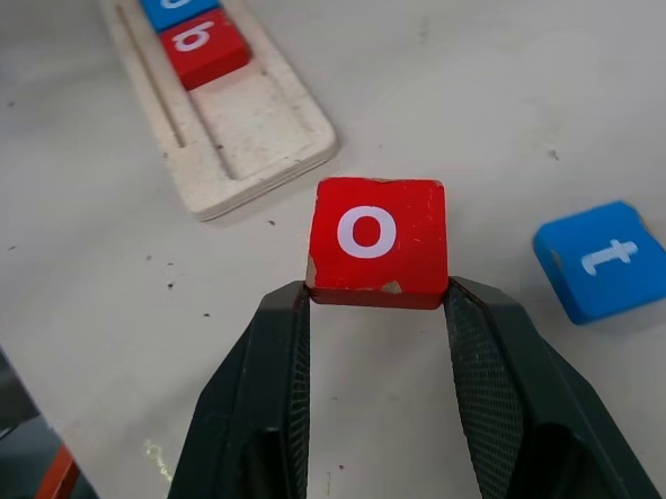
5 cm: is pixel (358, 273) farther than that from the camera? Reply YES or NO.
YES.
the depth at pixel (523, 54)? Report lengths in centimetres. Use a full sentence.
Pixel (523, 54) has a depth from the camera of 18.7 cm.
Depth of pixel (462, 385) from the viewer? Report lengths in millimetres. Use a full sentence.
In camera coordinates, pixel (462, 385) has a depth of 87 mm.
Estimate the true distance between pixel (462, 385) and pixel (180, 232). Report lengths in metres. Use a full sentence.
Pixel (462, 385) and pixel (180, 232) sit about 0.126 m from each other.
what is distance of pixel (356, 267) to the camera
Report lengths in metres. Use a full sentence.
From where the picture was taken, pixel (356, 267) is about 0.099 m away.
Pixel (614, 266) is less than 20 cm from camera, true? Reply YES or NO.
YES.
